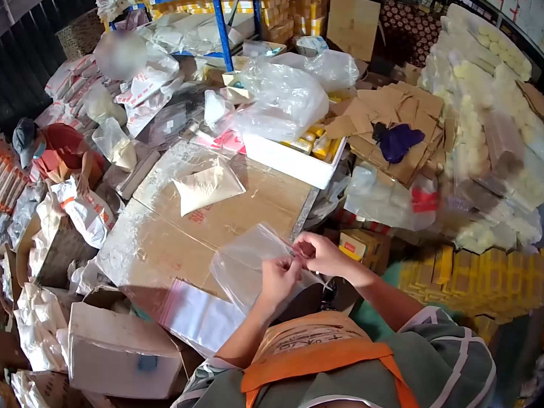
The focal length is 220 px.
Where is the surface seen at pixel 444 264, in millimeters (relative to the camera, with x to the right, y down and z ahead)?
(1100, 401, 1083)

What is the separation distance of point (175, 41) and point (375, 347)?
72.33 inches

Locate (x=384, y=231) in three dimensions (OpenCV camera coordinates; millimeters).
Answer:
(749, 194, 1362)

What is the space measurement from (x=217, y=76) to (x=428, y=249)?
6.631 ft

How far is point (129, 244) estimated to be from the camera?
96.0cm

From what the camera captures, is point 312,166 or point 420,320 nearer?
point 420,320

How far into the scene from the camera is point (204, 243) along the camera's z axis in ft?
3.111

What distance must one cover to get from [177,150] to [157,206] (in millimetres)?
354

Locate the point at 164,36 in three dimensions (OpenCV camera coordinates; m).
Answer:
(-0.823, -1.274, 1.213)

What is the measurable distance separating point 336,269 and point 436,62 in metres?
1.751

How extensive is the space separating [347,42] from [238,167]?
168.5cm

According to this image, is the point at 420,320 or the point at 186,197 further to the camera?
the point at 186,197

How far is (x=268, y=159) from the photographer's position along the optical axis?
3.543 ft

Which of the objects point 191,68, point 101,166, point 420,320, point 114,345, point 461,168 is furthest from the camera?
point 191,68

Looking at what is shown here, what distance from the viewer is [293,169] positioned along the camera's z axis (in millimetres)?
1046

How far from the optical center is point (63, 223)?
1047 mm

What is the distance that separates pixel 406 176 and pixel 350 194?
0.310 metres

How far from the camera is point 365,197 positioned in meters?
1.050

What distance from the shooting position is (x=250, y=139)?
1.006 meters

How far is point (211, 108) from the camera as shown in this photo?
1136 mm

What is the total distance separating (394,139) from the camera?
928 millimetres

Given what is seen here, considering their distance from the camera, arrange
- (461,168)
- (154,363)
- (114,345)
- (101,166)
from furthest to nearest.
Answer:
(101,166)
(154,363)
(461,168)
(114,345)

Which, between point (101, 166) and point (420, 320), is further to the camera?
point (101, 166)
